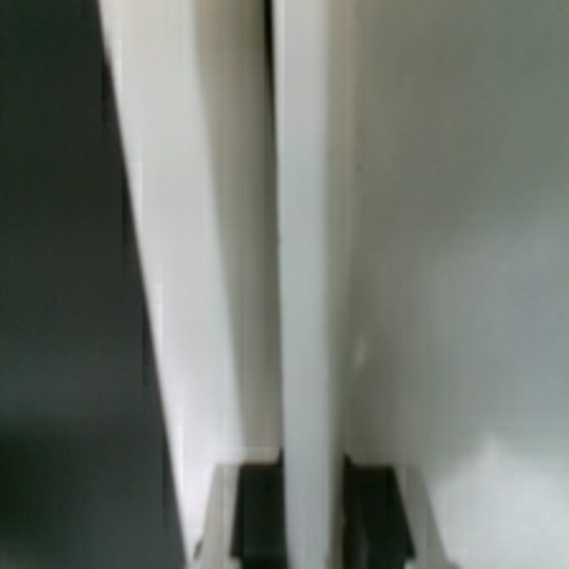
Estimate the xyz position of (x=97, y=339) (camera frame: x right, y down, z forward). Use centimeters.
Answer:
(-6.8, 1.2, 14.4)

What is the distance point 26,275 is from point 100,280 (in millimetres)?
37

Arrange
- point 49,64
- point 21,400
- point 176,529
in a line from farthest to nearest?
point 21,400 > point 176,529 > point 49,64

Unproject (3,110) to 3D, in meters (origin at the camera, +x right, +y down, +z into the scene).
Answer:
(-0.099, -0.033, 0.139)

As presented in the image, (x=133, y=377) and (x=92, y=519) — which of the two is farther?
(x=92, y=519)

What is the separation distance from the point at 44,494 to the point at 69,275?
70mm

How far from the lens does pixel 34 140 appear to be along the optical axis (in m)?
0.136

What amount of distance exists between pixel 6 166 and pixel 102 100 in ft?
0.169

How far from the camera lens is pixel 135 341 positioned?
0.137 metres

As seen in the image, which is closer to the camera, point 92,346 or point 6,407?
point 92,346

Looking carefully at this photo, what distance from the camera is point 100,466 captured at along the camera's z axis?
157 mm

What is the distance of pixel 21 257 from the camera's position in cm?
15.1

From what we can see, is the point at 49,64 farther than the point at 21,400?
No

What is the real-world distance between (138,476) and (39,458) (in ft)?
0.183

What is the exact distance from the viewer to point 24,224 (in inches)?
5.77

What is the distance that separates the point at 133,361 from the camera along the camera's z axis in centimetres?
13.9

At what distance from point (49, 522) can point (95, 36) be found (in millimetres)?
128

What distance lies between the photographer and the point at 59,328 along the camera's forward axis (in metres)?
0.151

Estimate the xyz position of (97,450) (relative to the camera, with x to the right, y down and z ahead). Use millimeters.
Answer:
(-74, 37, 156)

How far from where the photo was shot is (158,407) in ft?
0.456

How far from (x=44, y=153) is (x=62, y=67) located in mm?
21

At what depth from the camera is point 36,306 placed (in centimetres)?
15.3

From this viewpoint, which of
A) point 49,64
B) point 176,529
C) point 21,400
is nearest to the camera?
point 49,64
